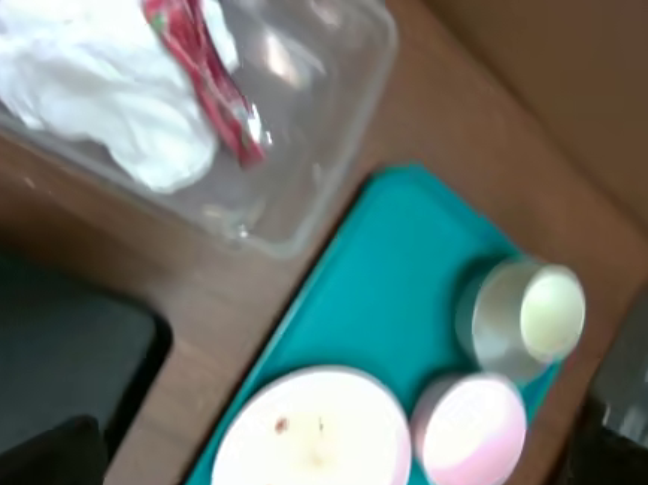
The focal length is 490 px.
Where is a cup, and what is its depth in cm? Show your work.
Location: (521, 305)
Opposite edges: (468, 353), (576, 278)
Size in pixels = √((576 - 468)² + (353 - 278)²) = 131 px
Real size ≈ 11.7 cm
Depth = focal length × real size / size in pixels = 490 × 11.7 / 131 = 43.8 cm
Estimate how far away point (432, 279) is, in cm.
47.9
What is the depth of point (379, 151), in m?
0.45
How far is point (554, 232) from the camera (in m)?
0.54
